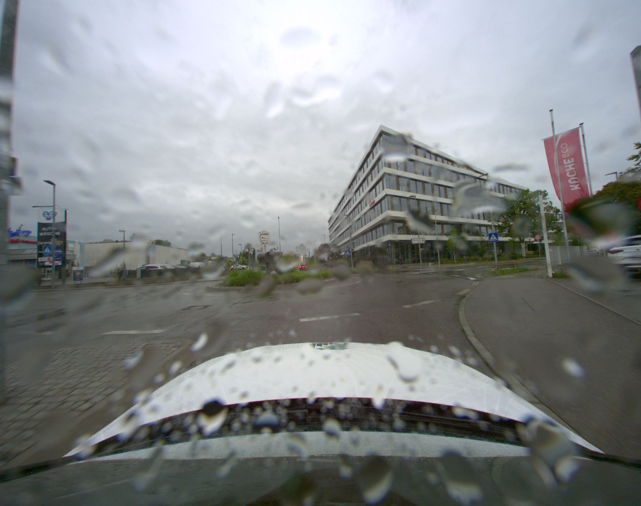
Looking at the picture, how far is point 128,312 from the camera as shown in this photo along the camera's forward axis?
26.9 ft

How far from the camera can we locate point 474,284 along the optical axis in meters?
11.1

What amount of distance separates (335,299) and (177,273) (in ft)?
88.9

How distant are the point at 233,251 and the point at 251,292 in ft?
127

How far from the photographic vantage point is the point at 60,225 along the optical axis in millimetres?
20059

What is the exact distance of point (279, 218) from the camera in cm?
3453

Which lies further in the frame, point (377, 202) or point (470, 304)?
point (377, 202)

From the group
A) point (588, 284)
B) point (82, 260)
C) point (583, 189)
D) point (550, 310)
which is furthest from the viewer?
point (82, 260)

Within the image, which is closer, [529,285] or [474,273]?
[529,285]

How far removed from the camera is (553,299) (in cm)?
607

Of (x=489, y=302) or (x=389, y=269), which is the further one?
(x=389, y=269)

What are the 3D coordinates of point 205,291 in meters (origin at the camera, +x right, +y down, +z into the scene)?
(-7.00, 2.33, 14.04)

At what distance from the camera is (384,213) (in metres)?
47.2

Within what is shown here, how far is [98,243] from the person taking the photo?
4478cm

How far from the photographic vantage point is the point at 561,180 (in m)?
14.0

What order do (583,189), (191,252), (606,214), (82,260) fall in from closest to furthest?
(583,189), (606,214), (82,260), (191,252)

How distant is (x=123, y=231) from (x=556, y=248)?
34629mm

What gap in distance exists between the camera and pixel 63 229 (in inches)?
793

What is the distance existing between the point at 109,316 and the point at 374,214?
51.3 metres

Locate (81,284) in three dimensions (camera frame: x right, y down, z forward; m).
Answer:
(-20.03, 2.71, 19.70)

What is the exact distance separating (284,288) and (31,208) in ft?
36.8

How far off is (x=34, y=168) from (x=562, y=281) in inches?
554

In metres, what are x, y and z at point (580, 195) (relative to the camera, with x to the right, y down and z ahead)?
(14.28, -3.10, 13.39)
